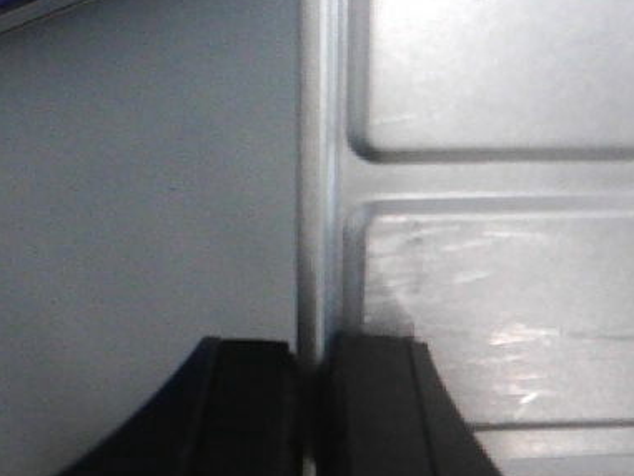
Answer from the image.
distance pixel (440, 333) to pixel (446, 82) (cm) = 3.7
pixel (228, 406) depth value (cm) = 9.6
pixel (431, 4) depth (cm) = 10.8
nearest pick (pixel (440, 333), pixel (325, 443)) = pixel (325, 443)
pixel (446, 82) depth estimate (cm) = 11.1
